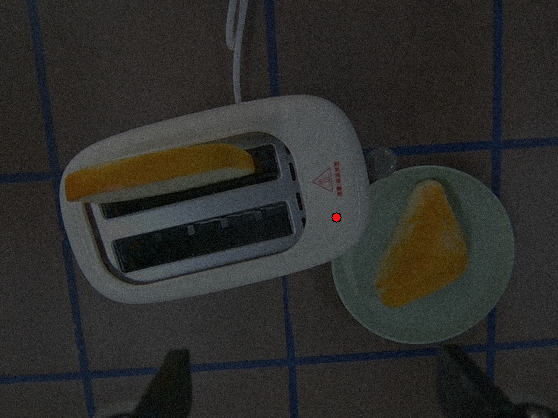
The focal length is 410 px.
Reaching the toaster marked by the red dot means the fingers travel 3 cm to the right, 4 cm up and 13 cm forward.
